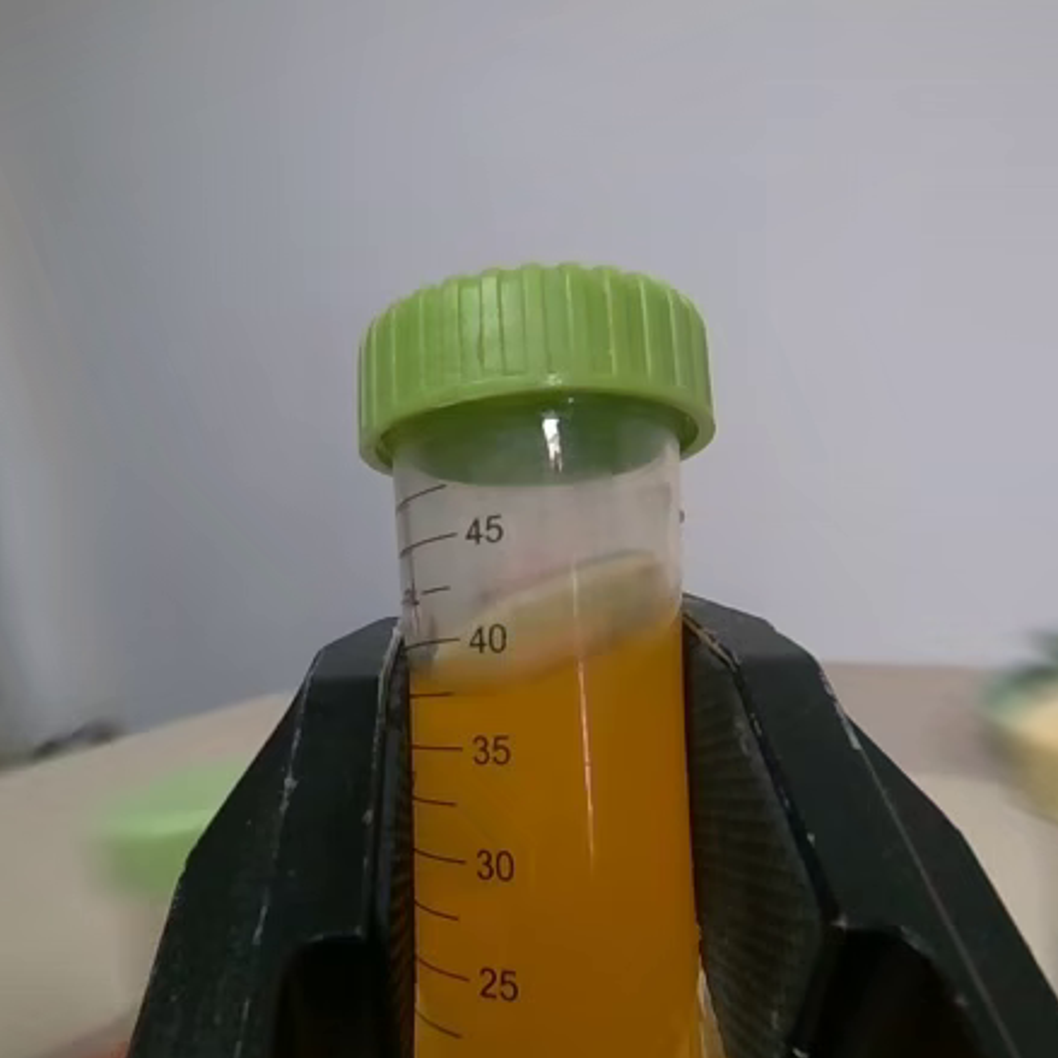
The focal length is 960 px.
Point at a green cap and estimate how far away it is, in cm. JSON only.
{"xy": [536, 331], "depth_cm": 7.5}
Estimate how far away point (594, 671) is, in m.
0.078
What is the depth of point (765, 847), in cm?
6.6
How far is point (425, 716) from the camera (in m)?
0.083
